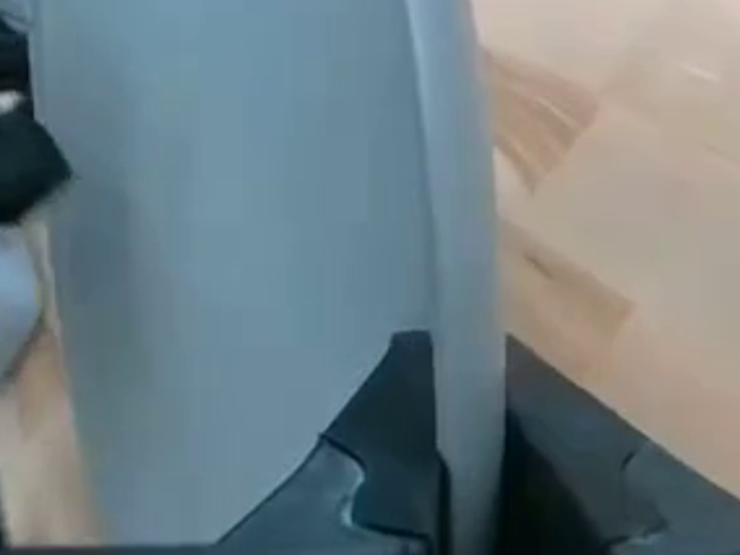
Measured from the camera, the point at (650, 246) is 0.200 metres away.
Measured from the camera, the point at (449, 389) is 0.079 metres away.
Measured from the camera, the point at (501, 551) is 0.085 metres away.
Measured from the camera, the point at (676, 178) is 0.204 metres away.
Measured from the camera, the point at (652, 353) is 0.188 metres away.
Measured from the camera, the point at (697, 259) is 0.190 metres away.
